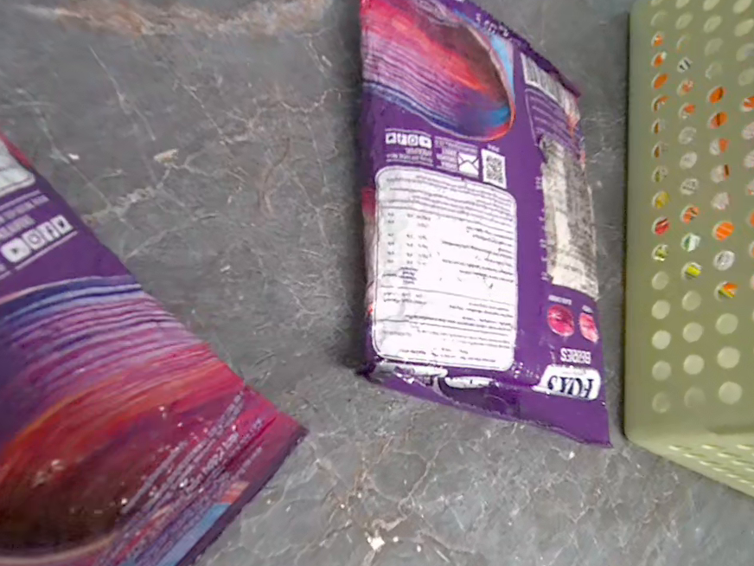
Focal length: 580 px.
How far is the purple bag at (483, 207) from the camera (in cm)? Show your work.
Actual span ≈ 15.6 cm
Endpoints: (480, 8), (487, 414)
Span in pixels = √((487 − 480)² + (414 − 8)²) = 406 px
Distance = focal length × actual span / span in pixels = 580 × 15.6 / 406 = 22.3 cm
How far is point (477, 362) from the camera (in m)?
0.21
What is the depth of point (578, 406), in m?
0.24
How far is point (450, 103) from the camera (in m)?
0.21
